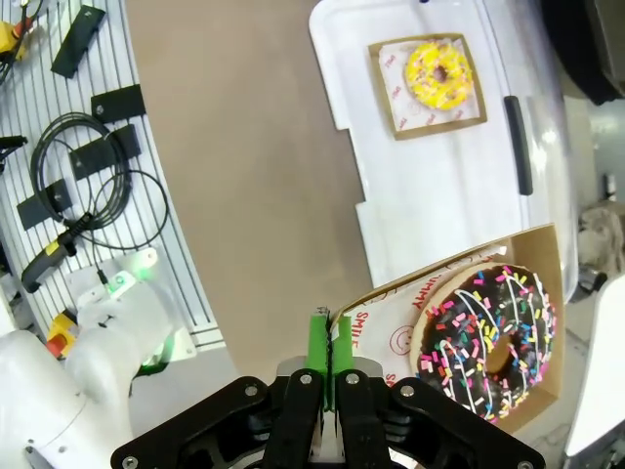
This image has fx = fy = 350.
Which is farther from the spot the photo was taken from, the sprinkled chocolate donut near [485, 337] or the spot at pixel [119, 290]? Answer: My answer is the spot at pixel [119, 290].
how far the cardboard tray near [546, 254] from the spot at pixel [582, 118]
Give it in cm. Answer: Around 177.1 cm, point to point.
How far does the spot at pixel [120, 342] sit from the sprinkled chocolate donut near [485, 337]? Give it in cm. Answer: About 50.2 cm apart.
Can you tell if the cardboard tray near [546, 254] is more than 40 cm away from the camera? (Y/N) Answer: N
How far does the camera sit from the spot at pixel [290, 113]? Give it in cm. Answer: About 44.5 cm.
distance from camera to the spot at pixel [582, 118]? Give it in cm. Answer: Roughly 132.3 cm from the viewpoint.
